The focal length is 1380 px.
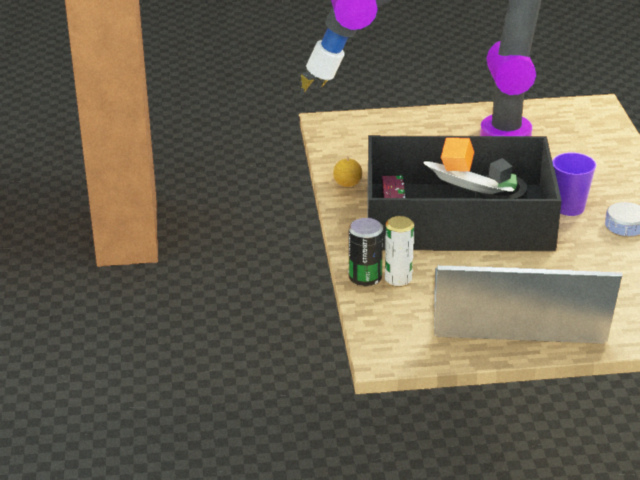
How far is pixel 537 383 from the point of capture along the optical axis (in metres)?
3.632

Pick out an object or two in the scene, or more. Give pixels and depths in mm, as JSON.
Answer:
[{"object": "block", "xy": [457, 154], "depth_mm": 2850}]

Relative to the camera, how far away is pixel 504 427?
3.489 meters

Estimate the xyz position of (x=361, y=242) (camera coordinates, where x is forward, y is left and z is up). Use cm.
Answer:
(262.3, -7.9, -0.5)

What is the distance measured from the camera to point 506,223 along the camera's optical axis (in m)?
2.745

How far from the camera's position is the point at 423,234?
9.070 feet

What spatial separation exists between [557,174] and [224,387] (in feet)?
3.942

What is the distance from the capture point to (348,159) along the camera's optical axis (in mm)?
2975

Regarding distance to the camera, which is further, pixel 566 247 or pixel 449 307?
pixel 566 247

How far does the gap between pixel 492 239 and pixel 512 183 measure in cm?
15.5

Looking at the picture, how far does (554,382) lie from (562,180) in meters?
0.946

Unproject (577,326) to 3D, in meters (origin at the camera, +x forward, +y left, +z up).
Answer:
(2.493, -0.466, -0.156)

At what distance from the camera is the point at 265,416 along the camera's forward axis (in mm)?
3533

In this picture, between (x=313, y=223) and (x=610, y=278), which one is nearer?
(x=610, y=278)

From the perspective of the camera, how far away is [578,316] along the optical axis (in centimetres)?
246.9

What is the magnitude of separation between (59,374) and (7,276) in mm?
509

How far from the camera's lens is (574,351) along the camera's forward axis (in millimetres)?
2510

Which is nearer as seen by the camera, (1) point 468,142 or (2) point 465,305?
(2) point 465,305
